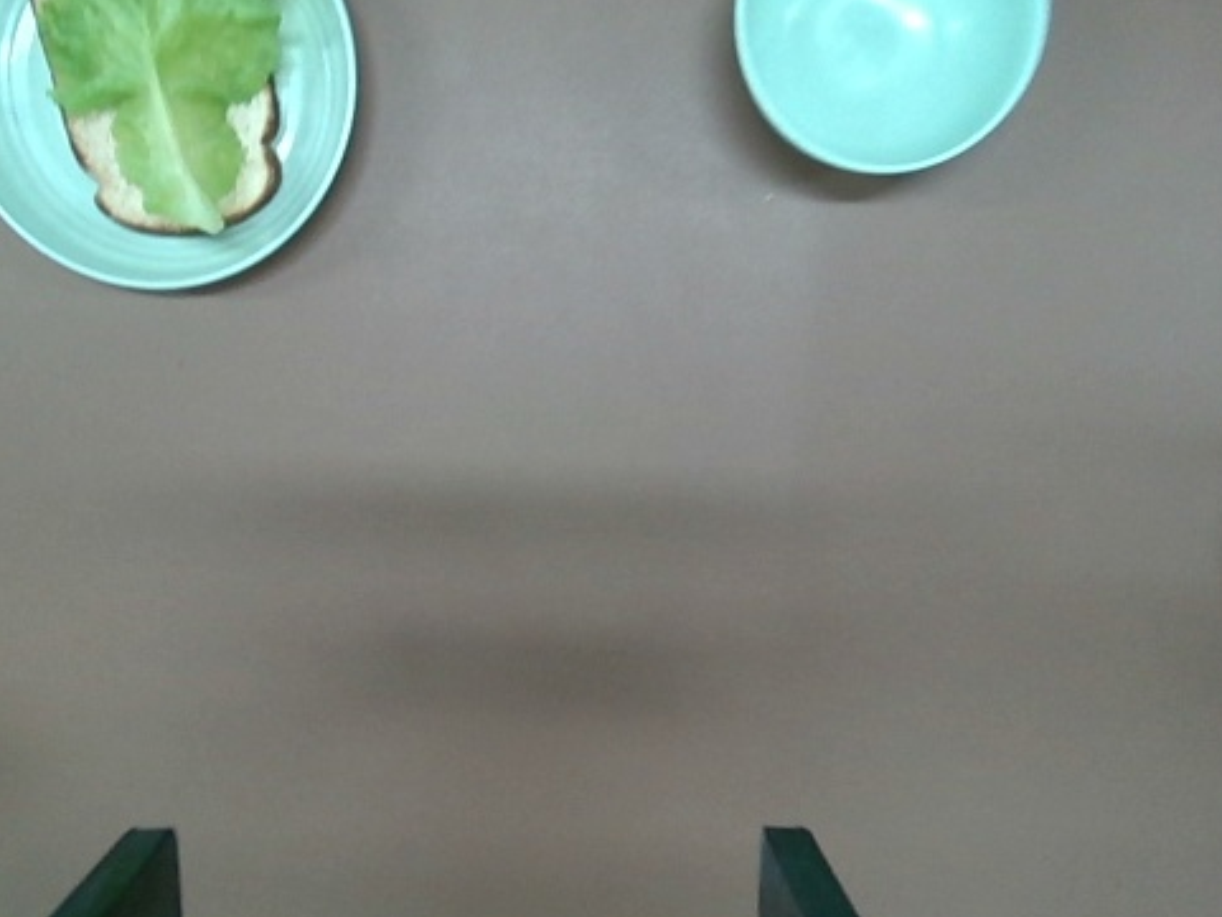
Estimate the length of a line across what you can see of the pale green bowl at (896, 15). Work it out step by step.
True span ~ 13.6 cm
Edge pixels: (735, 15), (1047, 15)
Span in pixels = 1047 - 735 = 312 px
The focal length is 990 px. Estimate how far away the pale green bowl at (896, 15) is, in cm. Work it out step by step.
Depth = focal length * true span / span in pixels = 990 * 13.6 / 312 = 43.2 cm
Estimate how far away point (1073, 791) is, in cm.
53.6
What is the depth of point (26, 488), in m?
0.522
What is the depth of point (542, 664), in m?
0.530
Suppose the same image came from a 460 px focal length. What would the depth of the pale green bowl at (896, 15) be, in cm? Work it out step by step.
Depth = focal length * true span / span in pixels = 460 * 13.6 / 312 = 20.1 cm
